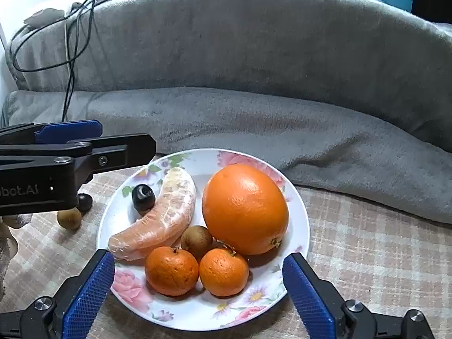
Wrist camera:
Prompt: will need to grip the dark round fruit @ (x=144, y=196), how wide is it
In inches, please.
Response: 0.9 in wide.

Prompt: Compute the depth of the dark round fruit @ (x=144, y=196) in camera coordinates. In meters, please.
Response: Its depth is about 0.218 m.

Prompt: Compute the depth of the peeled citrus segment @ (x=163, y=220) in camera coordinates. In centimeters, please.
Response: Approximately 20.6 cm.

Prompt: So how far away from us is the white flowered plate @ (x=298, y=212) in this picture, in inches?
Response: Maybe 7.6 in.

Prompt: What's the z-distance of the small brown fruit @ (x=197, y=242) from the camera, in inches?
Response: Depth: 7.6 in.

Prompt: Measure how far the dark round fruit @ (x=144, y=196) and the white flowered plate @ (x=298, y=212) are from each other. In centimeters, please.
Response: 13.6 cm

